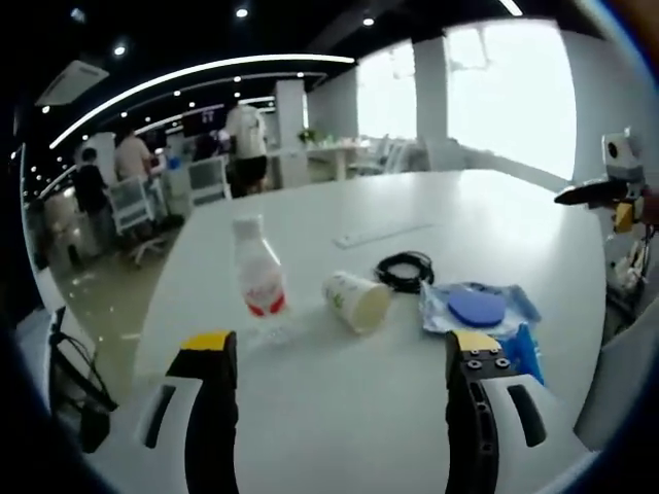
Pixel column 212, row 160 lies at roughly 182.9 centimeters from the camera.
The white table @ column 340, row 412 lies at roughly 17.8 centimeters from the camera.
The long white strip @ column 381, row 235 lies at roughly 53.0 centimeters from the camera.
